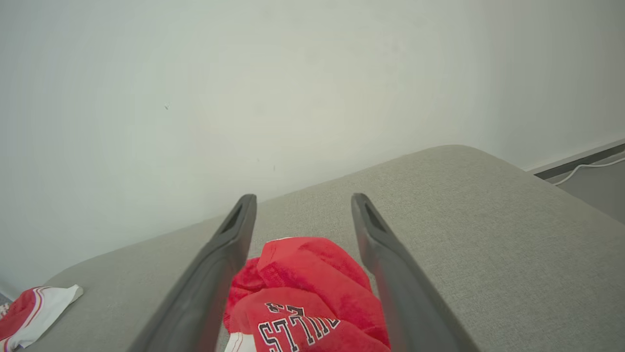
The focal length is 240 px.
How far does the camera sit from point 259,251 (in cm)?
36.2

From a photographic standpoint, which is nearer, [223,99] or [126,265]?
[126,265]

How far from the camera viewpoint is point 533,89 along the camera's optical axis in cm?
61.7

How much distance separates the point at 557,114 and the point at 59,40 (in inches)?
50.34

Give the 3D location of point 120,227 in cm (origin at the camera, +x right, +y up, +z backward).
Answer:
(-56.4, -15.7, -69.2)

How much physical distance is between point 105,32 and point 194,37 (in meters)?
0.187

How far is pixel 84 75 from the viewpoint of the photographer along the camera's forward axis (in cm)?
51.8

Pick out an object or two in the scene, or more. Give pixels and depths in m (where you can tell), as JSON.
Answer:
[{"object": "cable", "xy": [600, 165]}, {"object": "garment", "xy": [303, 293], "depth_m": 0.210}]

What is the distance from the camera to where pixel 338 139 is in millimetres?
633

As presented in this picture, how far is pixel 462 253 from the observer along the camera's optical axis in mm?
271

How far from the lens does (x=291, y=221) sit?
41.0cm

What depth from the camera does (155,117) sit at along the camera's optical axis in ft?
1.866

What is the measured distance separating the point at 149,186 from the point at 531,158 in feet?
3.695

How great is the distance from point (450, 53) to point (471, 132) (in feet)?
0.754

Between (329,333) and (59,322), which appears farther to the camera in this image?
(59,322)

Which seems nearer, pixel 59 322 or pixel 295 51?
pixel 59 322

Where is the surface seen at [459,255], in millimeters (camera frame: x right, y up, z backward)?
(171, -93, -269)

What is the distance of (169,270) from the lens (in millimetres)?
389
